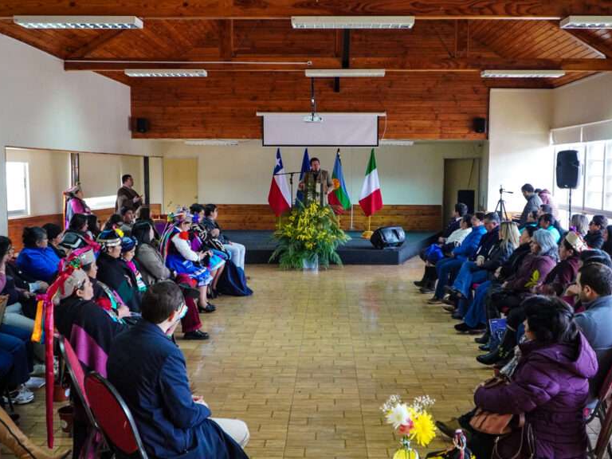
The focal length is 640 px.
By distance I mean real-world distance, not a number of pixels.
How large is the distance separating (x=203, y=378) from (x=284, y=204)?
7.35 metres

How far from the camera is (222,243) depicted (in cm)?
846

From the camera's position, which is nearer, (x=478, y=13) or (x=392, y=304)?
(x=478, y=13)

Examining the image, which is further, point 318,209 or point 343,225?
point 343,225

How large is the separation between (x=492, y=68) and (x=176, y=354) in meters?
7.98

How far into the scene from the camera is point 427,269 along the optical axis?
8.70m

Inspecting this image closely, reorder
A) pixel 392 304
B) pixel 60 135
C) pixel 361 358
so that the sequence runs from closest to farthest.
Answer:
pixel 361 358 < pixel 392 304 < pixel 60 135

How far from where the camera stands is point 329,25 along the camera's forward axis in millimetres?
5782

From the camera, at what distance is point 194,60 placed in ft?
30.3

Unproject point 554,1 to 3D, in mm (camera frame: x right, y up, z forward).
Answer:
(2262, 2080, 5743)

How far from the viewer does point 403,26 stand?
5767mm

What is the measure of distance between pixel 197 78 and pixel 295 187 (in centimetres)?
352

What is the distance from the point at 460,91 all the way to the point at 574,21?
678 cm

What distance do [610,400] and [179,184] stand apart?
12.5 m

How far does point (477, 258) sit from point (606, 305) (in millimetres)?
3277

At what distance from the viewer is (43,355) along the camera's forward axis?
4.47 m

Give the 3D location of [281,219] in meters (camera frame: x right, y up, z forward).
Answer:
(-0.41, 0.17, 10.82)

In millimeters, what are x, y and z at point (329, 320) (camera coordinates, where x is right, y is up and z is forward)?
(261, -1010, 7031)

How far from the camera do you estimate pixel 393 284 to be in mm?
9301

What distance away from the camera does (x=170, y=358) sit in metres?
2.56

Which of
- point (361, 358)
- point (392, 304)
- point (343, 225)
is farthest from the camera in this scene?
point (343, 225)

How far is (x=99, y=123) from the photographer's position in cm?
1117

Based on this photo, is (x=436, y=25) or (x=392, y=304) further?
(x=436, y=25)
